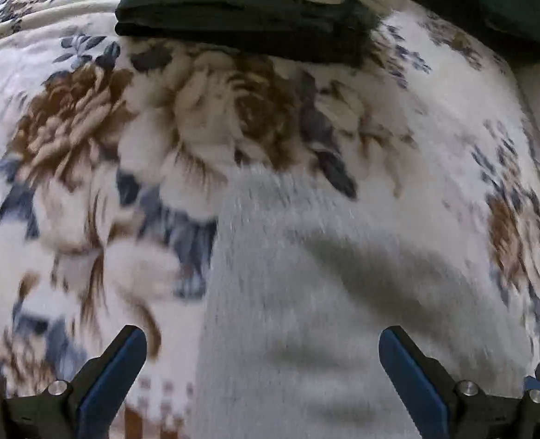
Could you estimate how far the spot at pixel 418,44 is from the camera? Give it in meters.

around 0.332m

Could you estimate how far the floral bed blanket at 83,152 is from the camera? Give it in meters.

around 0.194m

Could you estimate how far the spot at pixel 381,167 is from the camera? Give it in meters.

around 0.261m

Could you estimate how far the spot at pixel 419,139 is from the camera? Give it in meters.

around 0.279m

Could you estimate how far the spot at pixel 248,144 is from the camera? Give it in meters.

around 0.231m

